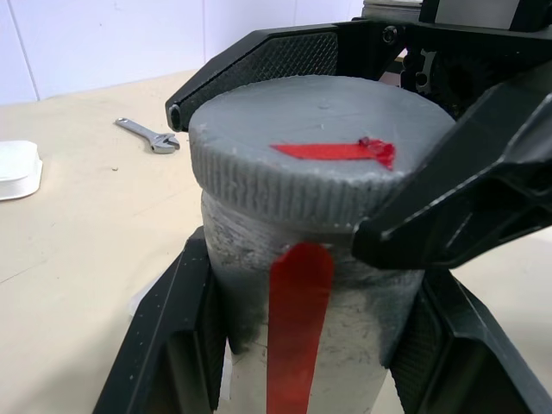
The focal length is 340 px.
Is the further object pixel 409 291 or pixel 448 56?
pixel 448 56

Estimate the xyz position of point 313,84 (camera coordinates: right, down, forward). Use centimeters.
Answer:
(0.8, -2.8, 7.5)

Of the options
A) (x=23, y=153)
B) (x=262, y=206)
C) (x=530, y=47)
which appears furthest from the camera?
(x=23, y=153)

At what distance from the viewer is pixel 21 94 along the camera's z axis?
1.652 ft

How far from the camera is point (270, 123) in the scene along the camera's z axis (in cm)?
6.0

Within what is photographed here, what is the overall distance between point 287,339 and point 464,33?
0.299ft

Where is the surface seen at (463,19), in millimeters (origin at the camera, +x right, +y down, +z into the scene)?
(52, -54, 94)

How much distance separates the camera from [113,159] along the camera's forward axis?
38.5 cm

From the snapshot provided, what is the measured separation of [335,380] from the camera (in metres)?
0.07

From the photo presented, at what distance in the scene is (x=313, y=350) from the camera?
6.4 cm

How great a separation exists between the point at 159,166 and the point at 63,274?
171 millimetres

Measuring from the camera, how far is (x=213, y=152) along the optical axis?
2.13 inches

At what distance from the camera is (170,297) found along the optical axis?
0.06 metres

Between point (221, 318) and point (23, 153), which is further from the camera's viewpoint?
point (23, 153)

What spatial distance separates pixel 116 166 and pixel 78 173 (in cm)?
3.8

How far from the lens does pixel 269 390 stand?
72 millimetres

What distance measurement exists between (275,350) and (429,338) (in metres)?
0.03

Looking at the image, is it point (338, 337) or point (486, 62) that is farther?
point (486, 62)

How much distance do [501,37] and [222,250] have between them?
0.09m

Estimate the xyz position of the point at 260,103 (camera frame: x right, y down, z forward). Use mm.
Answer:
(-3, -21, 67)

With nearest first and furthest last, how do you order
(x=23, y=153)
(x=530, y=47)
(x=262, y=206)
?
(x=262, y=206), (x=530, y=47), (x=23, y=153)

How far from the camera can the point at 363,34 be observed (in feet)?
0.35

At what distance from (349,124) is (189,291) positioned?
0.140 feet
